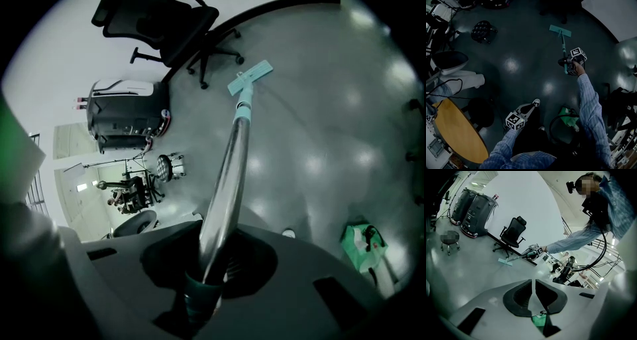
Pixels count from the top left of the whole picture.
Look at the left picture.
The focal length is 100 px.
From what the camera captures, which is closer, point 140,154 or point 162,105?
point 162,105

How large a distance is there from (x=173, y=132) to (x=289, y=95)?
4.235 feet

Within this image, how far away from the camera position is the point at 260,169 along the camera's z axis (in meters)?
0.665

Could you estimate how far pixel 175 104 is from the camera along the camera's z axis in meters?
1.157

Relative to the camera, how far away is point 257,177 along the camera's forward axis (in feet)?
2.247

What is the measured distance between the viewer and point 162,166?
1.129 metres

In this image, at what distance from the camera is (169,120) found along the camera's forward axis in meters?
1.216

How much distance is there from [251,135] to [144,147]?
2.141 m

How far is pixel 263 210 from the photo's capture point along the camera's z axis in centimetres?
67.9

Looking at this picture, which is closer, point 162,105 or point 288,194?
point 288,194

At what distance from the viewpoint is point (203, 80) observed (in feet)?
2.425

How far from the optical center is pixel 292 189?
538 millimetres

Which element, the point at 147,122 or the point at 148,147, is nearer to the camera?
the point at 147,122

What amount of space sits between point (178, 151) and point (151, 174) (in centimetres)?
129.8

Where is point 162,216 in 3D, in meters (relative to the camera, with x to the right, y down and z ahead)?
(-1.205, 1.102, 2.177)

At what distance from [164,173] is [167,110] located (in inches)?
34.19

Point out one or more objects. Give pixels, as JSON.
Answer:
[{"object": "pole", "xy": [228, 176]}]

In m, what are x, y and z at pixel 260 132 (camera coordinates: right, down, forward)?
(0.333, -0.263, 0.624)
